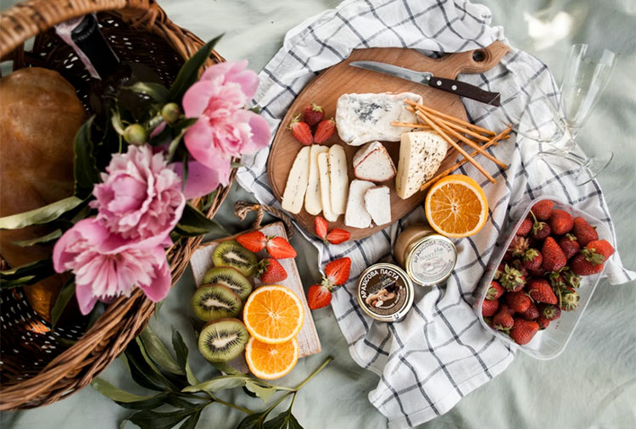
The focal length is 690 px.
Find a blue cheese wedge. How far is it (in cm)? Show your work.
Pixel: (373, 116)
Opposite edges: (336, 123), (421, 103)
Size in the image = sqrt((421 - 336)**2 + (123 - 103)**2) = 87 px
True size ~ 10.3 cm
Depth = focal length * true size / size in the image = 690 * 10.3 / 87 = 81.7 cm
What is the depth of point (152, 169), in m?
0.532
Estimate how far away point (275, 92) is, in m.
0.823
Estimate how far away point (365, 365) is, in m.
0.854
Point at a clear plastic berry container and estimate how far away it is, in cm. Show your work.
Pixel: (566, 320)
Opposite edges: (531, 355), (563, 203)
Size in the image = sqrt((563 - 531)**2 + (355 - 203)**2) = 155 px
True size ~ 18.9 cm
Depth = focal length * true size / size in the image = 690 * 18.9 / 155 = 84.1 cm
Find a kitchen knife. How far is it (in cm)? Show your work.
Pixel: (431, 81)
Opposite edges: (349, 63), (500, 100)
Size in the image = sqrt((500 - 349)**2 + (100 - 63)**2) = 155 px
True size ~ 18.7 cm
Depth = focal length * true size / size in the image = 690 * 18.7 / 155 = 83.2 cm
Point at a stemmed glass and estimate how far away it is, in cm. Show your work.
Pixel: (571, 110)
Opposite edges: (555, 163), (589, 46)
Size in the image = sqrt((589 - 555)**2 + (163 - 46)**2) = 122 px
True size ~ 14.1 cm
Depth = focal length * true size / size in the image = 690 * 14.1 / 122 = 79.7 cm
